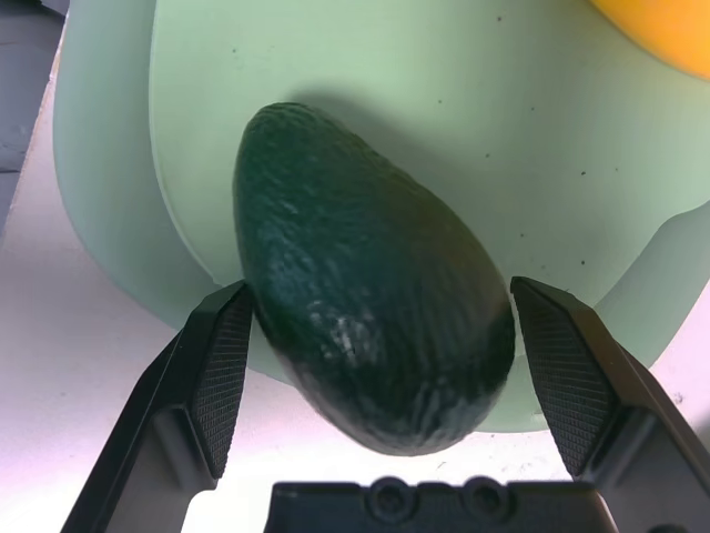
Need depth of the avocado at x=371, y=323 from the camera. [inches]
3.6
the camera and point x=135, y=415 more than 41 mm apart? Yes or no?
Yes
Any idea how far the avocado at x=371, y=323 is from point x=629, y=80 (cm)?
12.2
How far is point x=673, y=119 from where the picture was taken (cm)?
14.3
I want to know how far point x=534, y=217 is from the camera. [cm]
14.7
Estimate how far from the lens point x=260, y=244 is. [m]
0.105
